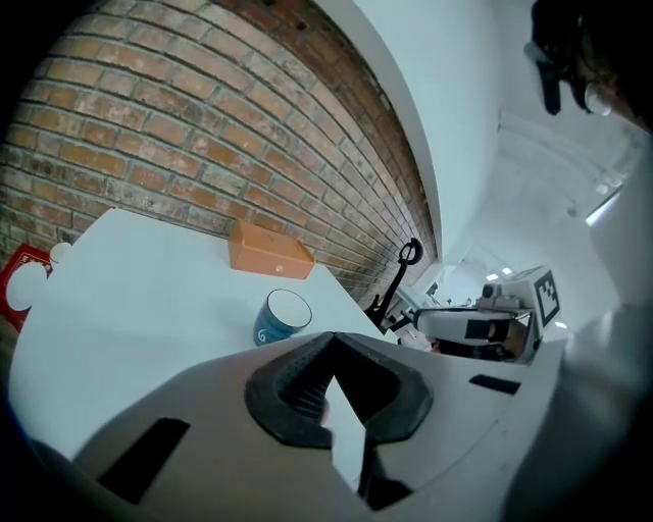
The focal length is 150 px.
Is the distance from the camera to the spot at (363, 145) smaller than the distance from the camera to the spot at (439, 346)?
no
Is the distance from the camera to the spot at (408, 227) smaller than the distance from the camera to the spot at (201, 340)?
no
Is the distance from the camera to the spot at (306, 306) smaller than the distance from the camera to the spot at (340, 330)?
yes
